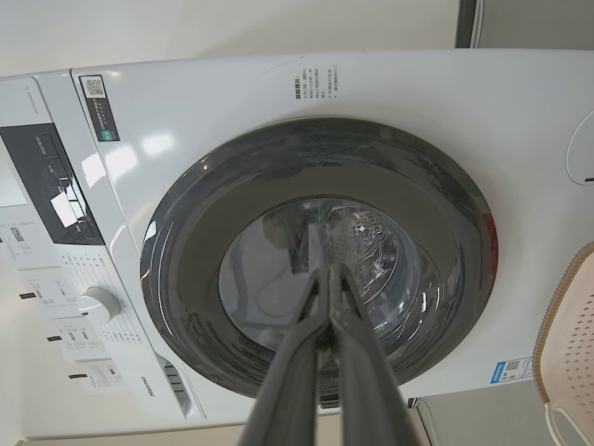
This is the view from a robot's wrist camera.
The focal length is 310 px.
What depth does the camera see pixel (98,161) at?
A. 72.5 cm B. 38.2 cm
B
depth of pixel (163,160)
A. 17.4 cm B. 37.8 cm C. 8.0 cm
B
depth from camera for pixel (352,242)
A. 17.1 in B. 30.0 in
A
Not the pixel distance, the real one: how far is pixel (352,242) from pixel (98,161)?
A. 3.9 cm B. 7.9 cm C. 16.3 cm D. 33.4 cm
D
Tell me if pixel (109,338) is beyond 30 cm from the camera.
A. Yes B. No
A
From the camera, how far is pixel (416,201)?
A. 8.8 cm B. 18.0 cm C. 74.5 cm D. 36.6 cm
D
